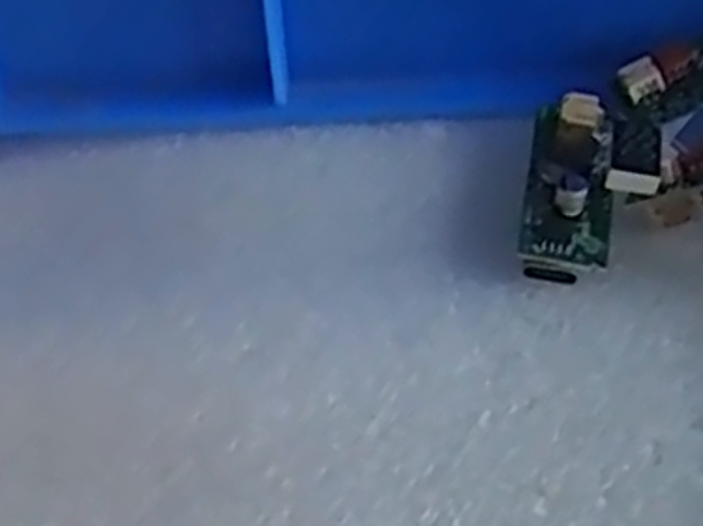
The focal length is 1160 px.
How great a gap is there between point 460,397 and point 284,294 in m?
0.03

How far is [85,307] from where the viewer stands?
18.0cm

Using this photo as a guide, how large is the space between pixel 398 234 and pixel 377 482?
0.05 metres

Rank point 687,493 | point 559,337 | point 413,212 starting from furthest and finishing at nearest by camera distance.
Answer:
1. point 413,212
2. point 559,337
3. point 687,493

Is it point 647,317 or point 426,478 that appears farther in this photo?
point 647,317

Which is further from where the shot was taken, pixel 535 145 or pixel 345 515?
pixel 535 145

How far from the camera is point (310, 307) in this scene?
176 mm

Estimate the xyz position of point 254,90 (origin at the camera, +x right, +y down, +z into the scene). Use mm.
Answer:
(-17, -31, 213)

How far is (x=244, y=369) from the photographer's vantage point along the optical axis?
16.7 cm

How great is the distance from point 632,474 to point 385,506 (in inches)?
1.29

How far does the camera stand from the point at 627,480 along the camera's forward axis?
14.9cm

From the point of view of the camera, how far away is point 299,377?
0.16 m

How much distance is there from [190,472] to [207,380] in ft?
0.05

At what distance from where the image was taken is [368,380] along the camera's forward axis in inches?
6.45

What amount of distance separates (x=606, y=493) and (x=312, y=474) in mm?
39

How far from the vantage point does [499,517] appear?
0.481 feet

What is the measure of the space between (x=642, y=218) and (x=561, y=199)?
14 mm

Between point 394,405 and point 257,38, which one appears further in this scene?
point 257,38

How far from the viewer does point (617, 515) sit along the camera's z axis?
145 millimetres

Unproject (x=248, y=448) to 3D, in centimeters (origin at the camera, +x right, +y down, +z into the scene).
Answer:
(-1.4, 2.5, 15.7)

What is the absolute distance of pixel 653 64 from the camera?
198 millimetres

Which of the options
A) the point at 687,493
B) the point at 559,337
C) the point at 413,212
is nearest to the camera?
the point at 687,493

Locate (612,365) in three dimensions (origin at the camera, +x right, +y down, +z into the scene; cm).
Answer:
(3.7, 1.5, 16.5)
